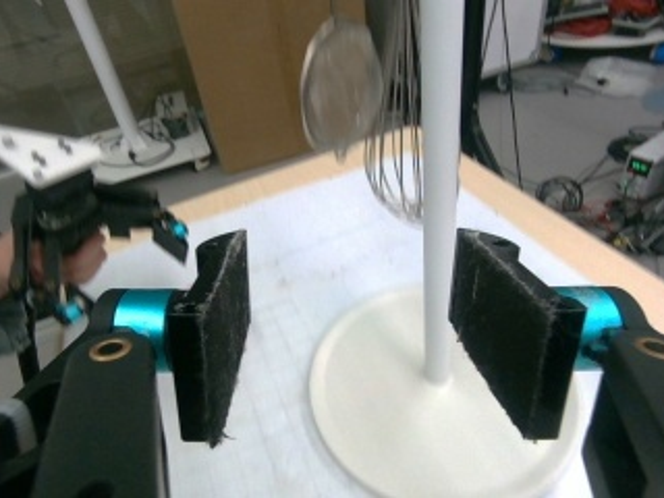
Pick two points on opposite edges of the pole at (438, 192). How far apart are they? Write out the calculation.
Actual size ≈ 1.8 cm
Opposite edges: (424, 192), (457, 192)
Size in the image = 457 - 424 = 33 px
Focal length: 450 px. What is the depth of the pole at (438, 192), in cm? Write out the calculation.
Distance = focal length × actual size / size in the image = 450 × 1.8 / 33 = 24.5 cm
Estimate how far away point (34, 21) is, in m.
2.097
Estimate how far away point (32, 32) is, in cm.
211.5
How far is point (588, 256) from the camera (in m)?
0.454
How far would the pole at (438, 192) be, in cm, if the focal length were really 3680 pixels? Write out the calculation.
Distance = focal length × actual size / size in the image = 3680 × 1.8 / 33 = 200.7 cm
